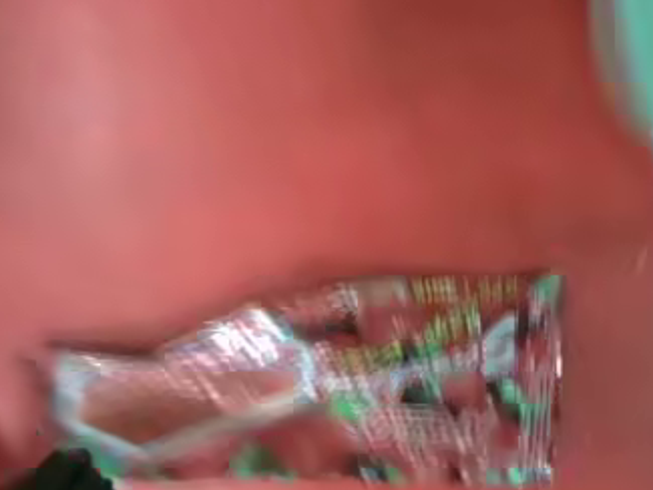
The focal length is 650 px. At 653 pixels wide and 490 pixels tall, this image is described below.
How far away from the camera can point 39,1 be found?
0.16 meters

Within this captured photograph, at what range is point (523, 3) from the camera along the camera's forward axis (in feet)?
0.51

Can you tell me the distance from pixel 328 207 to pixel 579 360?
81mm

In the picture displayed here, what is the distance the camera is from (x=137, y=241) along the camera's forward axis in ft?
0.57

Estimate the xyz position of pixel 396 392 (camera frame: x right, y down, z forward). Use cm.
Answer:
(1.9, 4.0, 17.5)

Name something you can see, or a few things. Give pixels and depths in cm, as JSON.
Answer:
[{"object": "wrapper", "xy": [426, 382], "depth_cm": 17.4}]

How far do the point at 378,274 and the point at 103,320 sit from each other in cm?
7.2

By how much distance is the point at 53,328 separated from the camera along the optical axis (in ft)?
0.59

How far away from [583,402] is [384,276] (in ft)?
0.22

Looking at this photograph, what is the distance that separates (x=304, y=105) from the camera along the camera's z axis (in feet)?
0.54

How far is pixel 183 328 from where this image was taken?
0.581 feet

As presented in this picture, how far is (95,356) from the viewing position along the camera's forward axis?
0.18 meters

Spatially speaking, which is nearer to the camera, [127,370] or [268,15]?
[268,15]

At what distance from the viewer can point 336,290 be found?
0.17m

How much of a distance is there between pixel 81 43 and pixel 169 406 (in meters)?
0.09

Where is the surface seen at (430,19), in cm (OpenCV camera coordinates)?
(2.6, -5.5, 15.7)

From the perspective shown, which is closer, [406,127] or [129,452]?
[406,127]
